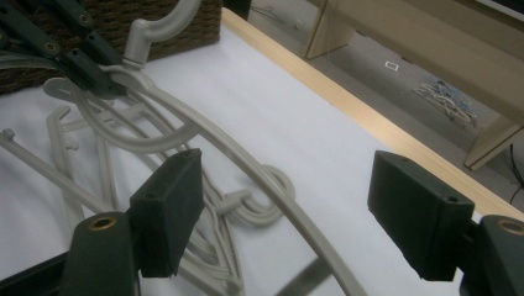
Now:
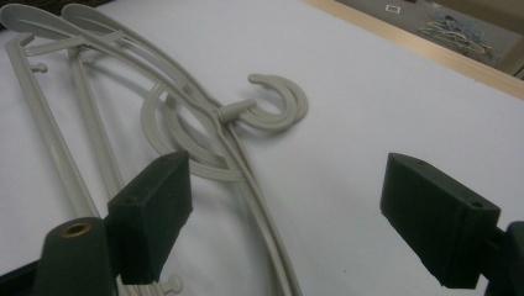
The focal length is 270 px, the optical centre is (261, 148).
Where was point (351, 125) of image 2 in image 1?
[328, 223]
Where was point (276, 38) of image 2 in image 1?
[276, 124]
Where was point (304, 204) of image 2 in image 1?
out of view
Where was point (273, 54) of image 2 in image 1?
[272, 141]
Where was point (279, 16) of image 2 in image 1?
[283, 100]
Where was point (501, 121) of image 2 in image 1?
hidden
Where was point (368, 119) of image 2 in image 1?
[344, 219]
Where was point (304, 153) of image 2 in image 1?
[284, 249]
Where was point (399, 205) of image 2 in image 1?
on the gripper
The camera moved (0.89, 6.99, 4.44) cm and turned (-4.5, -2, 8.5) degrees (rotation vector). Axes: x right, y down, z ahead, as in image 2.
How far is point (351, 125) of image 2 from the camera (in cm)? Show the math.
In image 1: (328, 223)
Lens distortion: small
With the camera's turn undone = (328, 223) rotated by (4.5, 2, -8.5) degrees = (346, 190)
Shift in y = 190 − 125 = 65 px
Pixels from centre = 190 − 148 = 42 px
Depth = (focal length × move down − pixels from centre × move ahead) / shift = (270 × 6.99 − 42 × 4.44) / 65 = (1887.3 − 186.48) / 65 = 1700.82 / 65 = 26.2 cm
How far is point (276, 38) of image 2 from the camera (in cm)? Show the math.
In image 1: (276, 124)
Lens distortion: small
With the camera's turn undone = (276, 124) rotated by (4.5, 2, -8.5) degrees = (280, 100)
Shift in y = 100 − 38 = 62 px
Pixels from centre = 100 − 148 = -48 px
Depth = (focal length × move down − pixels from centre × move ahead) / shift = (270 × 6.99 − (-48) × 4.44) / 62 = (1887.3 − (-213.12)) / 62 = 2100.42 / 62 = 33.9 cm
